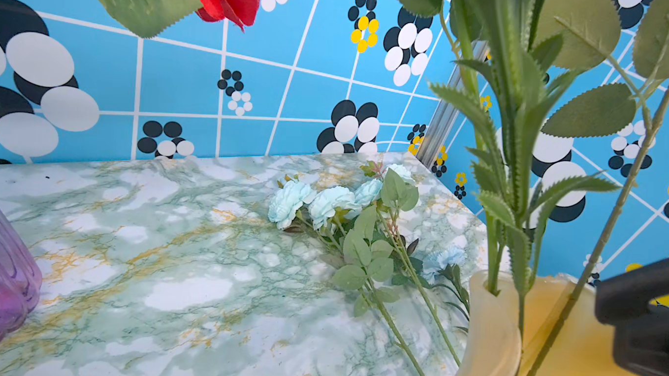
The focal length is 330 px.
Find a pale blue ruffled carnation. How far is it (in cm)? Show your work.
Position in the image: (295, 194)
Edge pixels: (271, 221), (305, 183)
Size in pixels = sqrt((305 - 271)^2 + (221 - 183)^2) = 51 px
Actual size ≈ 7.1 cm
Depth = focal length * actual size / size in pixels = 330 * 7.1 / 51 = 45.9 cm
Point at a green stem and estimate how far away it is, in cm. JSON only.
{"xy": [380, 305], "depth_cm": 42.0}
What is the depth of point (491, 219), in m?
0.140
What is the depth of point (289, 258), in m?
0.450
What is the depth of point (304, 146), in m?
0.648
